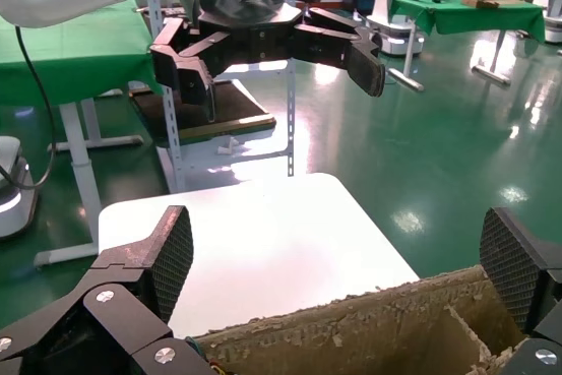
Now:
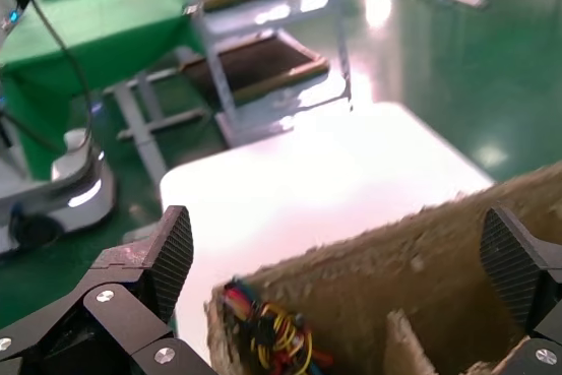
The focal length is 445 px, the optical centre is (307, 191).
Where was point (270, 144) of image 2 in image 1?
[212, 194]
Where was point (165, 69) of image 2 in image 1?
[111, 90]
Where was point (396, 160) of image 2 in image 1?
[327, 229]
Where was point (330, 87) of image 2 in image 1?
[274, 143]
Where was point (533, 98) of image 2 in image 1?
[452, 180]
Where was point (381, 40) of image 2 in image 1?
[326, 101]
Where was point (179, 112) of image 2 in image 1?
[118, 134]
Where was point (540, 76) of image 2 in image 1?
[460, 161]
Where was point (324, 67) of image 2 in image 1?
[271, 122]
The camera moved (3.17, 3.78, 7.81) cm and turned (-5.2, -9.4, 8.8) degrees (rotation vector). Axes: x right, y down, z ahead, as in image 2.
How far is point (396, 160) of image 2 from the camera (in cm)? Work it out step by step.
Same point in image 1: (327, 229)
Lens distortion: small
With the camera's turn undone = (327, 229) rotated by (5.2, 9.4, -8.8) degrees = (404, 180)
Disparity in y = 180 - 160 = 20 px
Pixels from centre = 180 - 191 = -11 px
Depth = (focal length × move down - pixels from centre × move ahead) / disparity = (445 × 3.78 - (-11) × 7.81) / 20 = (1682.1 - (-85.91)) / 20 = 1768.01 / 20 = 88.4 cm
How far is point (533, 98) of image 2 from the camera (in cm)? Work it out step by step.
Same point in image 1: (452, 180)
Lens distortion: small
With the camera's turn undone = (452, 180) rotated by (5.2, 9.4, -8.8) degrees = (533, 107)
Disparity in y = 107 - 98 = 9 px, too small to triangulate
Depth ≈ 233.9 cm
